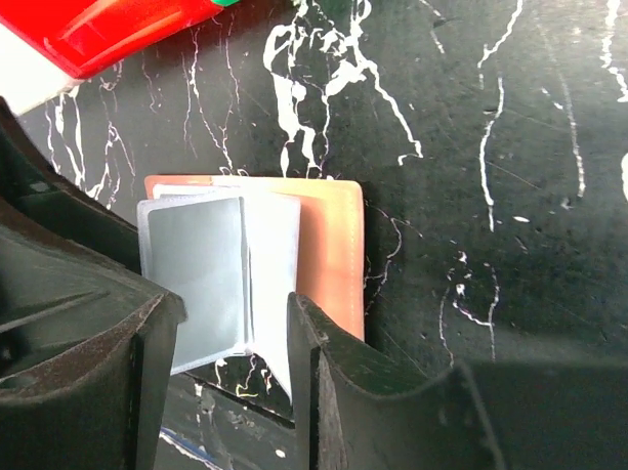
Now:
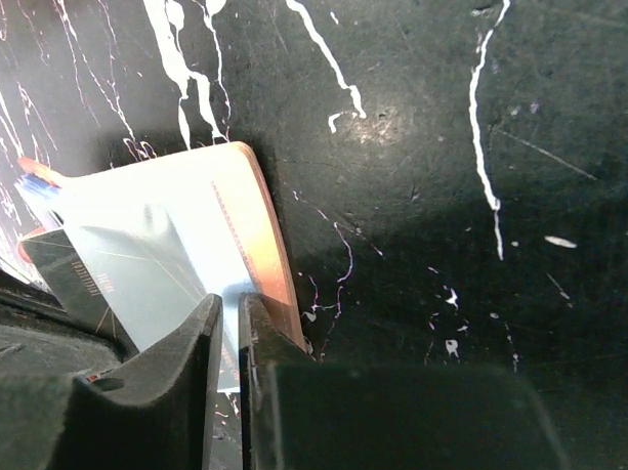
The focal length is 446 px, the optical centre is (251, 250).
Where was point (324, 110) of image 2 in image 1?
[396, 152]
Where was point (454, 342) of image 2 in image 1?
[462, 286]
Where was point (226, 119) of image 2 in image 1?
[323, 156]
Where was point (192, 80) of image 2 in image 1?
[301, 131]
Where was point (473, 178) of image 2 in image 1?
[479, 189]
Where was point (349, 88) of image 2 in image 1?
[415, 142]
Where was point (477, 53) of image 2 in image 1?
[486, 130]
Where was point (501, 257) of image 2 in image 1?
[492, 230]
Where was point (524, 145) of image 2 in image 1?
[505, 172]
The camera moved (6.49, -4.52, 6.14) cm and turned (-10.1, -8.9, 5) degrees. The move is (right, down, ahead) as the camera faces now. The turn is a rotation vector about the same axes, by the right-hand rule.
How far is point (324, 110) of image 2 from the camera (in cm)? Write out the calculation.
Match in image 1: (396, 152)
Lens distortion: small
Corrected for the turn = (396, 152) rotated by (10.1, 8.9, -5) degrees = (475, 38)
Shift in x = 475 − 324 = 151 px
Pixels from centre = 475 − 251 = 224 px
Depth = (focal length × move right − pixels from centre × move ahead) ÷ shift = (446 × 6.49 − 224 × 6.14) ÷ 151 = (2894.54 − 1375.36) ÷ 151 = 1519.18 ÷ 151 = 10.1 cm
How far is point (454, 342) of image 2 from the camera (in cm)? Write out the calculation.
Match in image 1: (462, 286)
Lens distortion: small
Corrected for the turn = (462, 286) rotated by (10.1, 8.9, -5) degrees = (555, 183)
Shift in y = 183 − 342 = -159 px
Pixels from centre = 183 − 250 = -67 px
Depth = (focal length × move down − pixels from centre × move ahead) ÷ shift = (446 × (-4.52) − (-67) × 6.14) ÷ (-159) = (-2015.92 − (-411.38)) ÷ (-159) = -1604.54 ÷ (-159) = 10.1 cm
